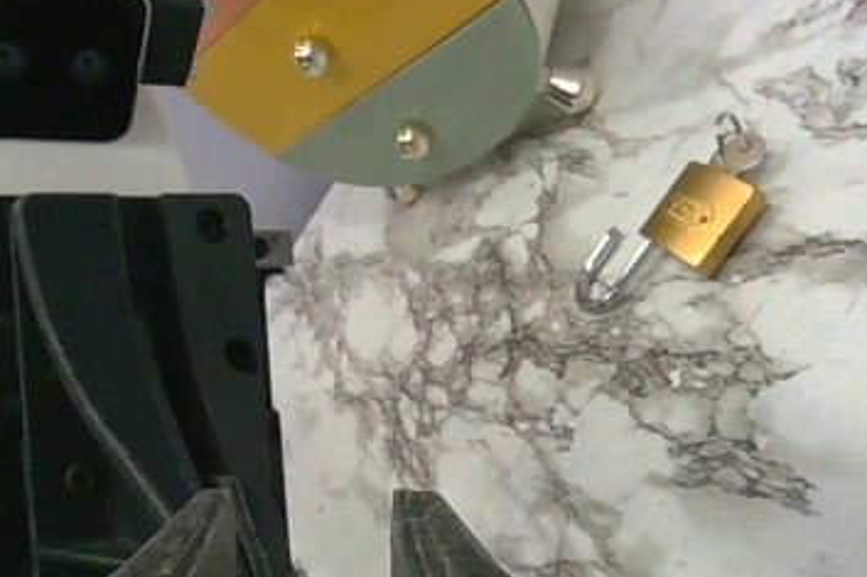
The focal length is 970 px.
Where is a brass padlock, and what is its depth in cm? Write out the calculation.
Position in the image: (711, 207)
Opposite edges: (600, 313), (765, 148)
Size in the image = √((765 − 600)² + (313 − 148)²) = 233 px
Actual size ≈ 9.9 cm
Depth = focal length × actual size ÷ size in the image = 970 × 9.9 ÷ 233 = 41.2 cm
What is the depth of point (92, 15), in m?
0.213
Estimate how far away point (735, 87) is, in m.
0.454
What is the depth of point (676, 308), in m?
0.416
